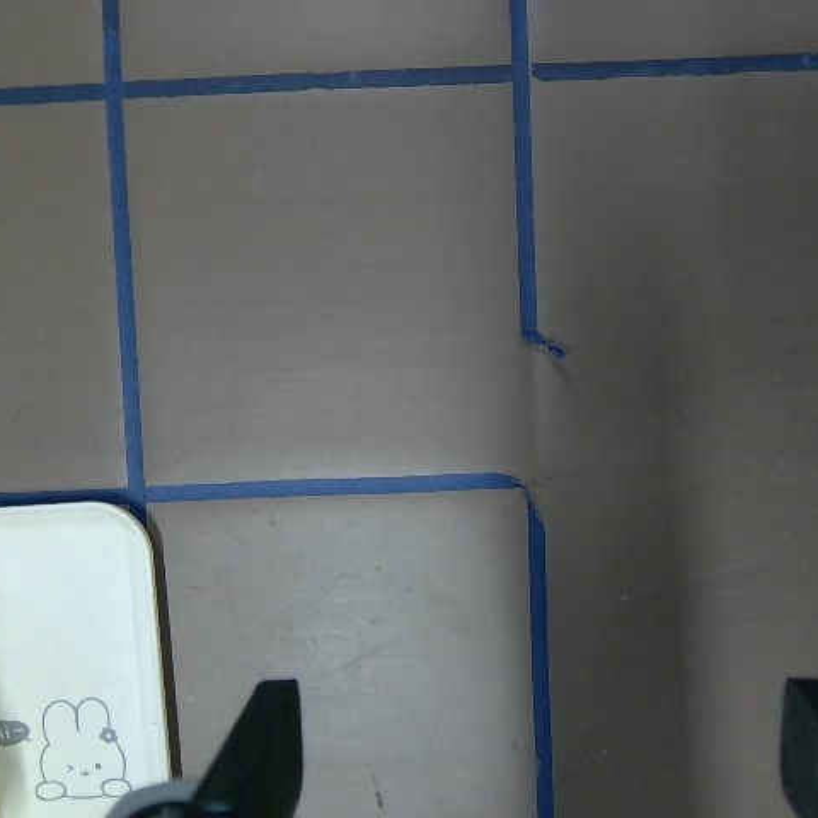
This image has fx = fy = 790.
Along the camera's viewing axis, the bunny drawing located at x=84, y=766 is 48.6 cm out.
To bring the jaws onto the bunny drawing located at x=84, y=766 vertically in the wrist view, the gripper should travel 19.6 cm down.
Horizontally, the bunny drawing located at x=84, y=766 is offset from the gripper to the left.
